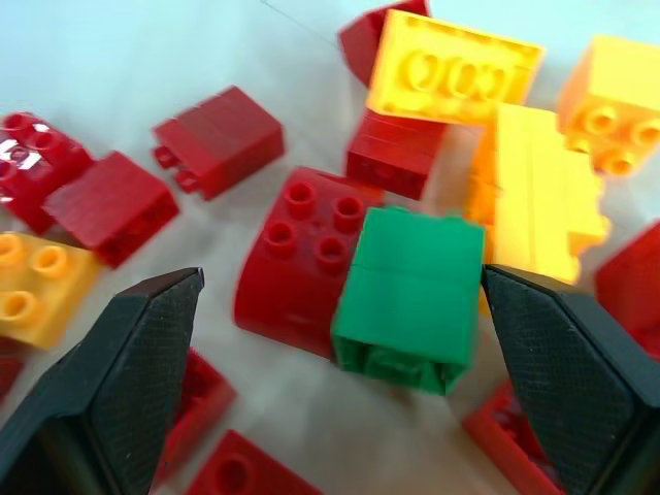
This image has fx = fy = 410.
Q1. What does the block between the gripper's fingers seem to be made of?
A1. Hard, shiny plastic

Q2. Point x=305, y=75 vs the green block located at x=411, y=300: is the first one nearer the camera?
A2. no

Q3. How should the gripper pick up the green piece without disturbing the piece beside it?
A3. Close gently on opposite sides of the green piece, keep the fingers clear of the red one touching it, and lift straight up.

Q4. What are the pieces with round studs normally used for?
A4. They are toy building blocks that are pressed together to make models.

